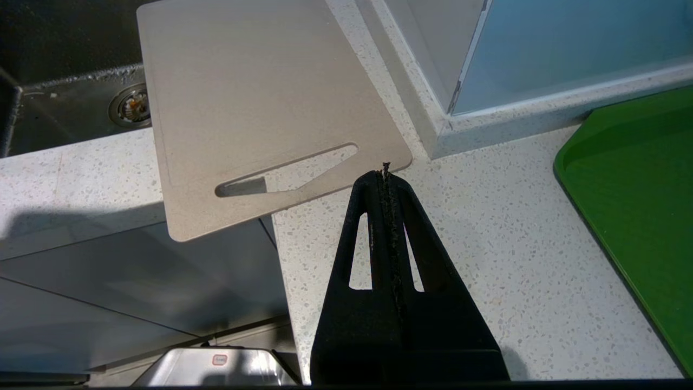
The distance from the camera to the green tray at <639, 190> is 338 mm.
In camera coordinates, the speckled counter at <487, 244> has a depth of 313 mm.
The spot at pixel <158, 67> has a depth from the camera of 424 mm.
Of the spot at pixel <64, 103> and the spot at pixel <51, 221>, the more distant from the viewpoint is the spot at pixel <64, 103>.
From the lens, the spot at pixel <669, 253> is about 306 mm away.
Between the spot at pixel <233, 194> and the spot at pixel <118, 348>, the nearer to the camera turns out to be the spot at pixel <233, 194>.
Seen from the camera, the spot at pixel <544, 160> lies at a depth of 353 mm.
